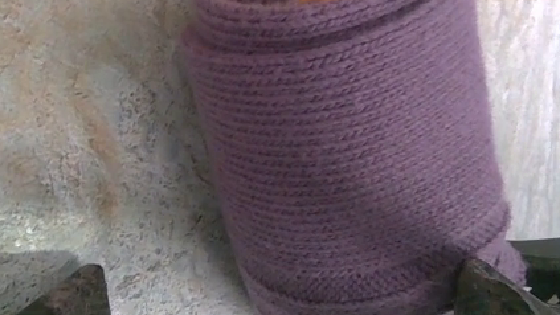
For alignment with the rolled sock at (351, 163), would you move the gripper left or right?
right
